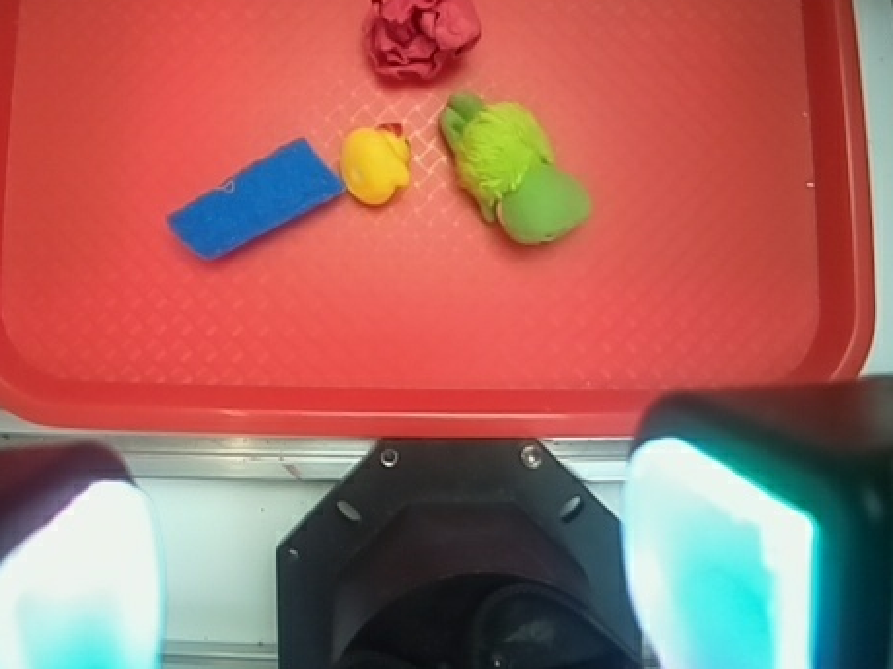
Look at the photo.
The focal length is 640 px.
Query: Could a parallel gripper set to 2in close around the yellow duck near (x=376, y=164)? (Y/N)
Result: Y.
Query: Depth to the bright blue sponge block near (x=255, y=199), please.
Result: Roughly 27.6cm.
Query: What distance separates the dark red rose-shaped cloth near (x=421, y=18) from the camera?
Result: Roughly 27.1cm.
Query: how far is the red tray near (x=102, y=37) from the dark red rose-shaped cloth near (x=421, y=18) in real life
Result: Roughly 15.1cm.
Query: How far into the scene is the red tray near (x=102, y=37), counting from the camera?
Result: Roughly 29.5cm.
